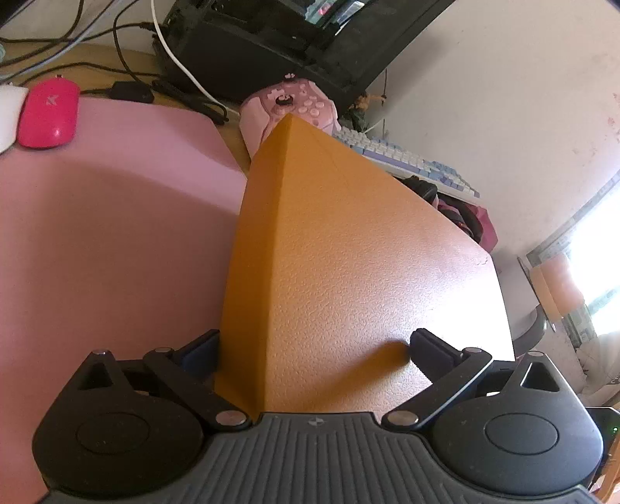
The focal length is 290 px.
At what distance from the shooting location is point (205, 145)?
259mm

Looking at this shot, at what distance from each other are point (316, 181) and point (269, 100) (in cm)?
21.1

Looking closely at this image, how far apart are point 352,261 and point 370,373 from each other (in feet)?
0.16

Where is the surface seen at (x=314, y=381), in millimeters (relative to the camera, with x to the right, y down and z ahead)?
(-2, 40, 92)

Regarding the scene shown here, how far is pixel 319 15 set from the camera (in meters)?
0.32

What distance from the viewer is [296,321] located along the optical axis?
0.10 metres

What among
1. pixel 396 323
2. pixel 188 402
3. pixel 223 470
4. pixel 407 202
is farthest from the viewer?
pixel 407 202

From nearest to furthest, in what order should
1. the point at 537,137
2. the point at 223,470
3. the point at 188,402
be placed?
the point at 223,470
the point at 188,402
the point at 537,137

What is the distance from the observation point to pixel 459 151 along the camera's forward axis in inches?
23.35

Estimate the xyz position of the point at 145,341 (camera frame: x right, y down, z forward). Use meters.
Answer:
(-0.087, 0.039, 0.121)

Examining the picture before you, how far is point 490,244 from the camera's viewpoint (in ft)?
1.75

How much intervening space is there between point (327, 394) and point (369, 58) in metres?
0.53

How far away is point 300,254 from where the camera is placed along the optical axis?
0.11 meters

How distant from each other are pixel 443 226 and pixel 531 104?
0.59 metres

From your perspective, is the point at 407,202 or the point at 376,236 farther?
the point at 407,202

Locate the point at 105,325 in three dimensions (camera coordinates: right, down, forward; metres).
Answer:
(-0.105, 0.030, 0.110)

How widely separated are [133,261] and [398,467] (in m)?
0.16

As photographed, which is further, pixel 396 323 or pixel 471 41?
pixel 471 41

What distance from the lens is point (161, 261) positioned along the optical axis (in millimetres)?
156

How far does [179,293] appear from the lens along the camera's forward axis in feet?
0.50

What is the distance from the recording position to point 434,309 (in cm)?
15.1

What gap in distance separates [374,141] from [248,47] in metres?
0.29

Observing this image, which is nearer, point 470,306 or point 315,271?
point 315,271
